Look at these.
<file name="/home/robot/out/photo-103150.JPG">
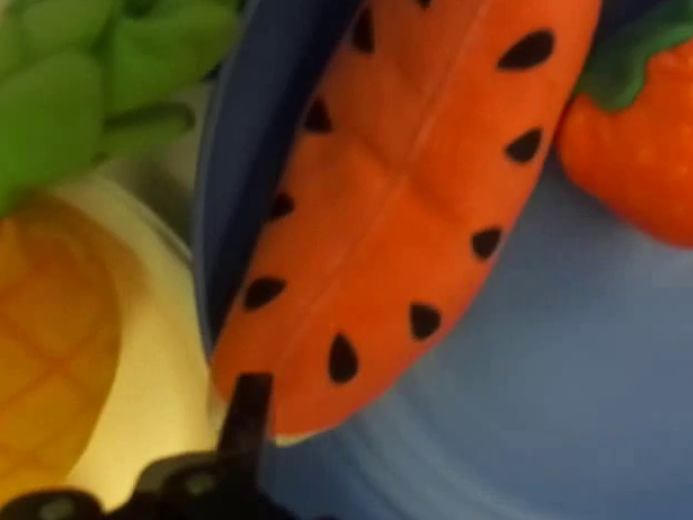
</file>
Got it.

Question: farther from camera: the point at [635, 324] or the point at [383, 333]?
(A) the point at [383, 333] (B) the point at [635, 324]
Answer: (B) the point at [635, 324]

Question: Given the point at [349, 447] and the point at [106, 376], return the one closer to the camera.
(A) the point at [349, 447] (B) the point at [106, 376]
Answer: (B) the point at [106, 376]

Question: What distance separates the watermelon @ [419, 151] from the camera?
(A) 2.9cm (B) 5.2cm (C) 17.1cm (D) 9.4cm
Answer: (C) 17.1cm

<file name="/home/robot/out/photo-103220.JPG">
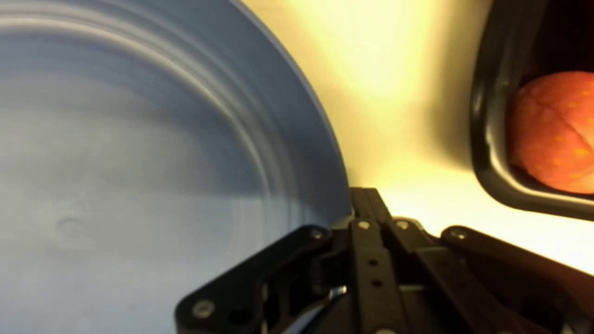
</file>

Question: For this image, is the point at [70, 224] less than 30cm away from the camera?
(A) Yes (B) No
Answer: (A) Yes

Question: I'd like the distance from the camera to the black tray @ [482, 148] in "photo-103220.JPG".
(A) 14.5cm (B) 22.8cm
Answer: (A) 14.5cm

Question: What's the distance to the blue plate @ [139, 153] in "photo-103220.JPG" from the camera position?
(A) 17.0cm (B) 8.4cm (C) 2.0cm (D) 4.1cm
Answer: (A) 17.0cm

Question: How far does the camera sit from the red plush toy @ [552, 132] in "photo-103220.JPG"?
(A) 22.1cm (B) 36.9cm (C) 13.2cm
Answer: (C) 13.2cm

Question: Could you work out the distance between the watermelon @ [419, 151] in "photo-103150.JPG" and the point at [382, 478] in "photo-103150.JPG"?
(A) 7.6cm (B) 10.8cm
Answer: (B) 10.8cm

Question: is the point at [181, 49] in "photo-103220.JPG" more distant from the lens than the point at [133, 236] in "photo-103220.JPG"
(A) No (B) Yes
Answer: (A) No

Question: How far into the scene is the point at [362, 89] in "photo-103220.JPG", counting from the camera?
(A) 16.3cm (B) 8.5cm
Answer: (A) 16.3cm

